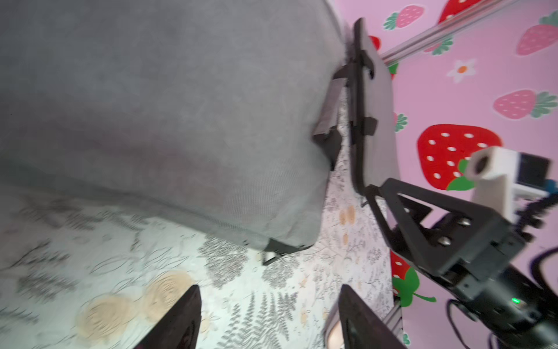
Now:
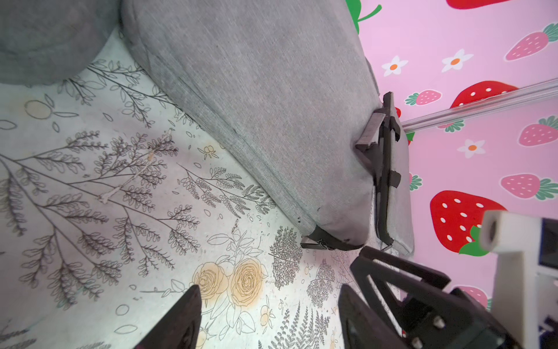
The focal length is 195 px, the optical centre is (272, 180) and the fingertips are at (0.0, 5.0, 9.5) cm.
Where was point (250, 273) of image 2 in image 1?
[172, 286]
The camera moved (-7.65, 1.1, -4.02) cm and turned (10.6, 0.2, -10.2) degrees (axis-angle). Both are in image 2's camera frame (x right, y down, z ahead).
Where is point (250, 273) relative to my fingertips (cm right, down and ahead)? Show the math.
In image 1: (172, 286)
Lens distortion: small
With the camera's turn undone = (172, 286) rotated by (-10.6, -0.2, 10.2) degrees = (136, 315)
Parallax in x = 136 - 250 = -114 px
Pixels from centre = 136 - 272 = -136 px
Depth = (focal length × move right - pixels from centre × move ahead) / parallax = (195 × (-7.65) - (-136) × (-4.02)) / (-114) = (-1491.75 - 546.72) / (-114) = -2038.47 / (-114) = 17.9 cm
Right of the camera ≈ -2.0 cm
Down from the camera ≈ 8.0 cm
Offset = (right, down, depth) - fingertips = (-2.0, 8.0, 17.9) - (0.0, 5.0, 9.5) = (-2.0, 3.0, 8.4) cm
Would the fingertips close on that exact spot? no
